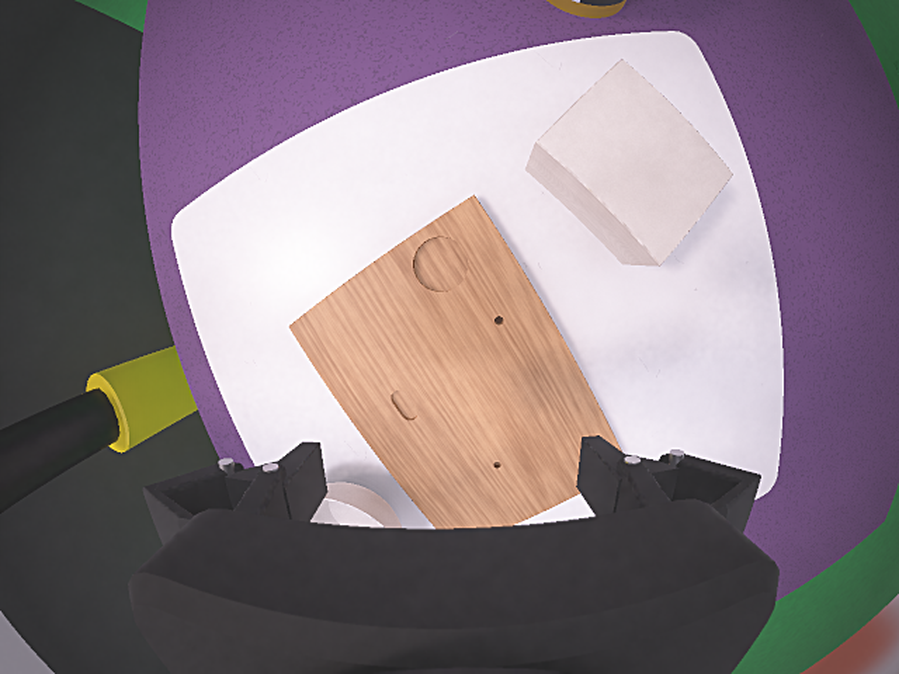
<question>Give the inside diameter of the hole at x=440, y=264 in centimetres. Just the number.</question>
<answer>3.1</answer>
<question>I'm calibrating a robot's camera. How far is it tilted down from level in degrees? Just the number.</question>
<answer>77</answer>
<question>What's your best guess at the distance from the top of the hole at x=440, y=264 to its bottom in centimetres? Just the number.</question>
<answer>0.4</answer>
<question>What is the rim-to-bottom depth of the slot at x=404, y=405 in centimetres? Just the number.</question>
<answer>0.4</answer>
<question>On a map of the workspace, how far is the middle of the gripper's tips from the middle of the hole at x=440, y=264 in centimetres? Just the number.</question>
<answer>6.7</answer>
